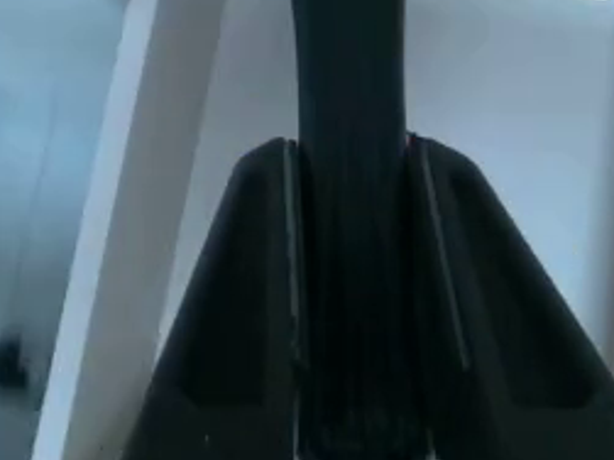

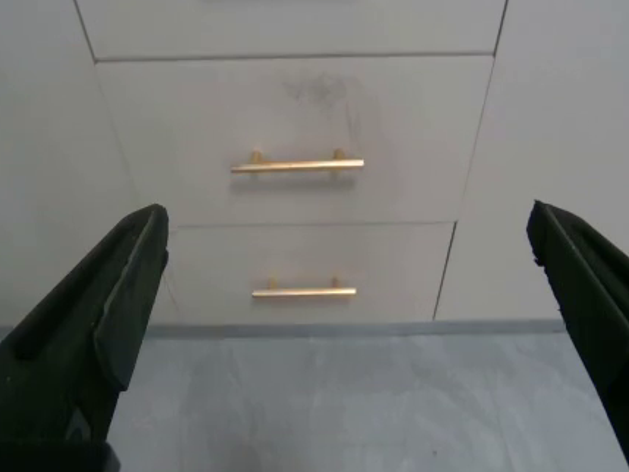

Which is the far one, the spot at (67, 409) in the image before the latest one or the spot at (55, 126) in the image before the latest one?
spot at (55, 126) in the image before the latest one
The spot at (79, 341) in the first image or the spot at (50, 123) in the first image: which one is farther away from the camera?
spot at (50, 123) in the first image
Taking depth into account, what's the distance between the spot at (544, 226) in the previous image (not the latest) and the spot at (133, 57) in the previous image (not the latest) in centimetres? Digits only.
31.9
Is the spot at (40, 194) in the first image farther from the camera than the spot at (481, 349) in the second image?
yes
